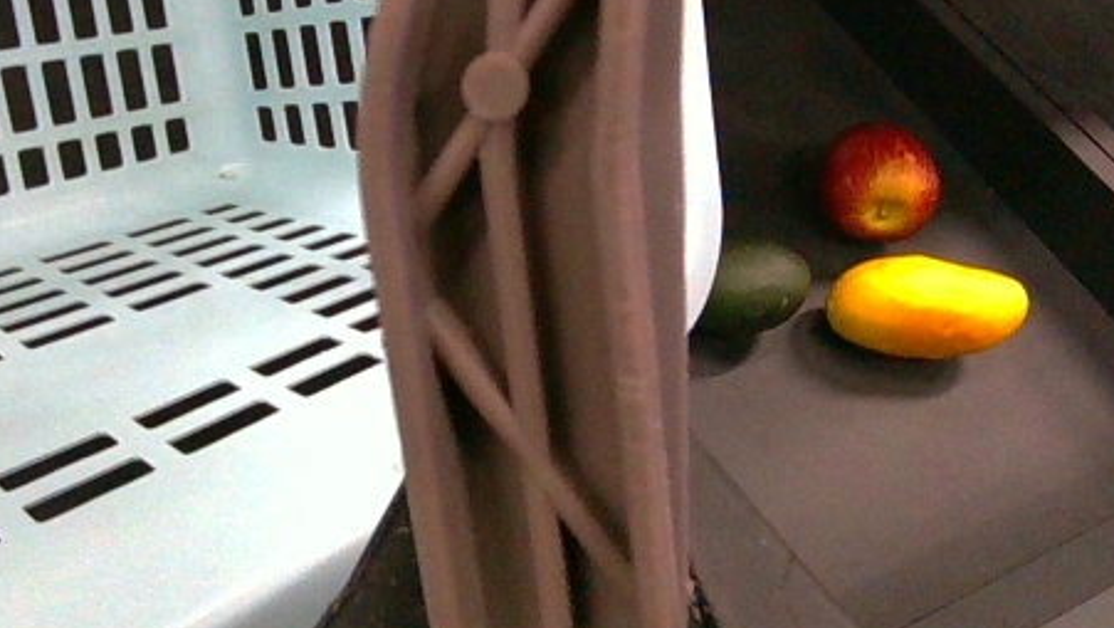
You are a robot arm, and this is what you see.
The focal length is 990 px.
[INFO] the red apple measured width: 0.08 metres
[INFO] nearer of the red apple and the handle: the handle
